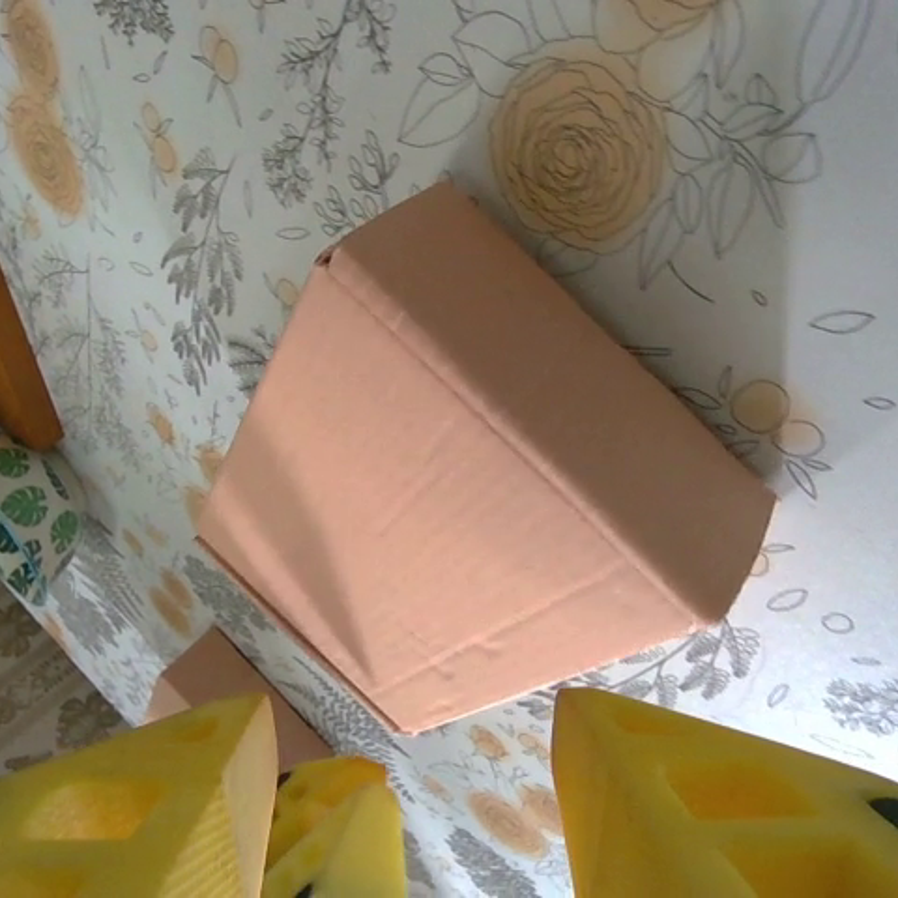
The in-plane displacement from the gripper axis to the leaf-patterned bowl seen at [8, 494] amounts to 8in to the left and 5in down.
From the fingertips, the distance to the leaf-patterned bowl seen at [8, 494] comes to 15in.
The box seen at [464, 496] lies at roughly 6in from the camera.
